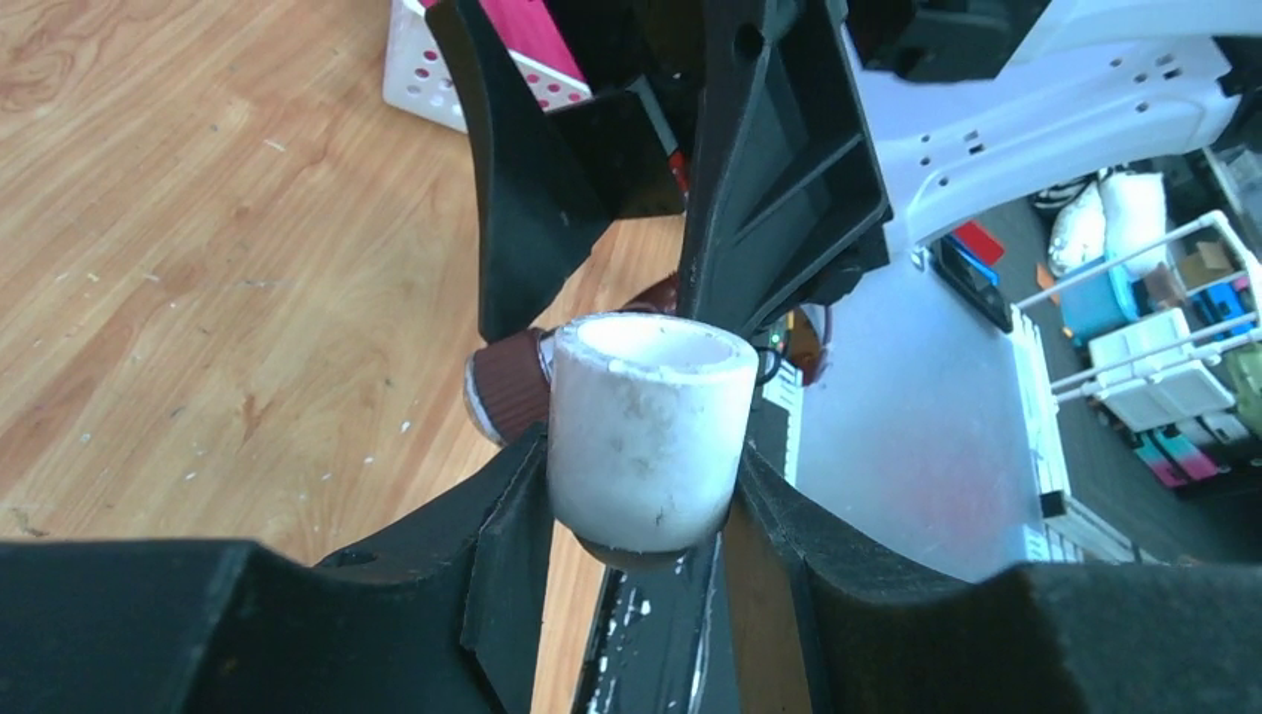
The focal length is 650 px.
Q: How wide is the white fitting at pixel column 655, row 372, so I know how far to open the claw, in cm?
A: 3.3cm.
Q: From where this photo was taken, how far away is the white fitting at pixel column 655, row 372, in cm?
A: 9.6cm.
